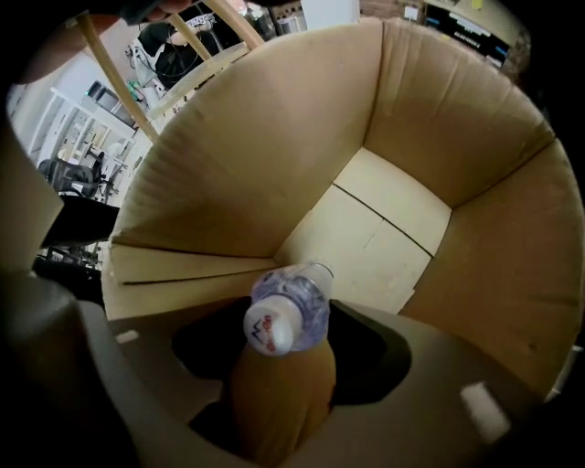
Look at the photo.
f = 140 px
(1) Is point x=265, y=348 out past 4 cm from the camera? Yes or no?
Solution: yes
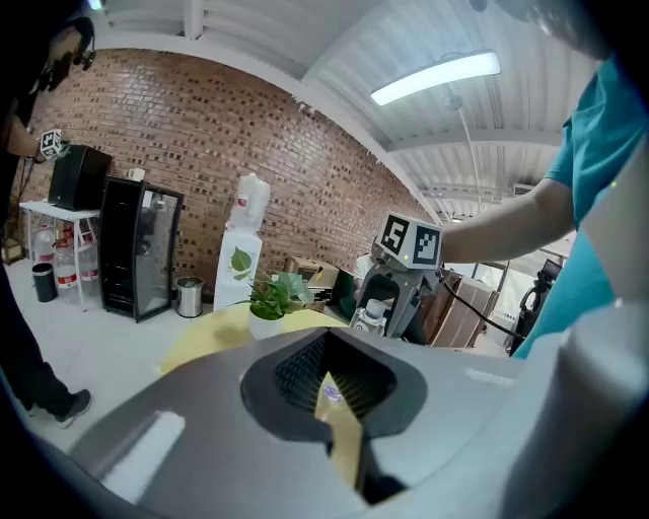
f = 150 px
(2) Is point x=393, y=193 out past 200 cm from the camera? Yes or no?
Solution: yes
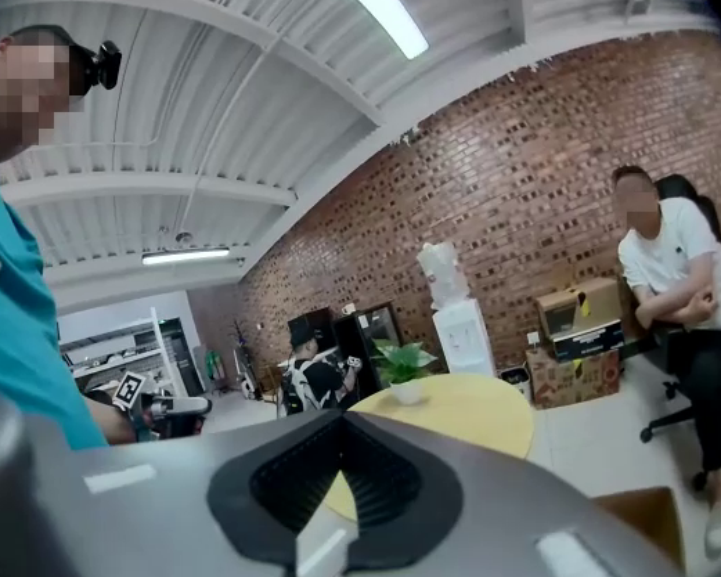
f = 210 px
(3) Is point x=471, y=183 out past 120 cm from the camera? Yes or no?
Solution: yes
